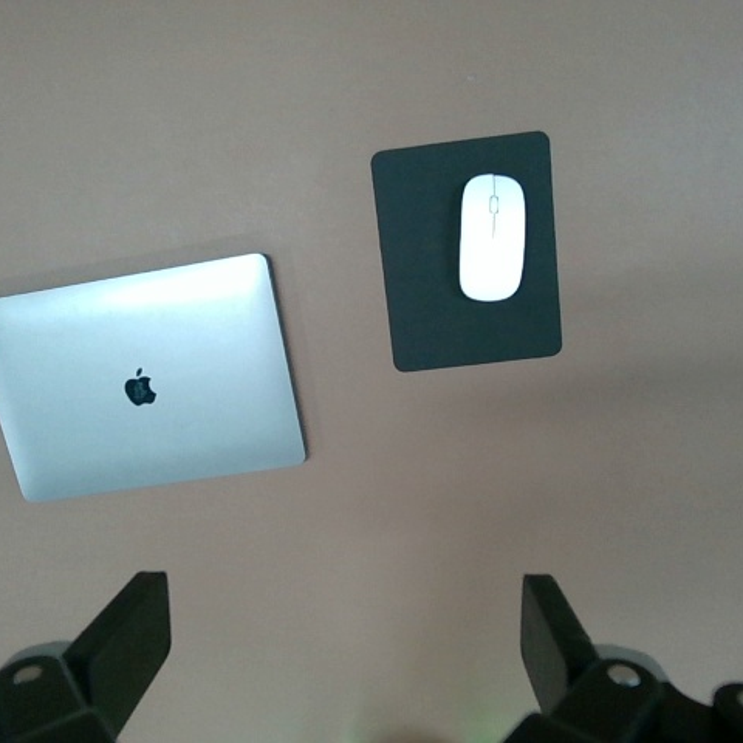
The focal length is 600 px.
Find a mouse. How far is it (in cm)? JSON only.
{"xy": [493, 237], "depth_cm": 53.8}
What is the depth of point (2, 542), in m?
0.64
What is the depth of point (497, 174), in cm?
55.3
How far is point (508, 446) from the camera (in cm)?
60.8
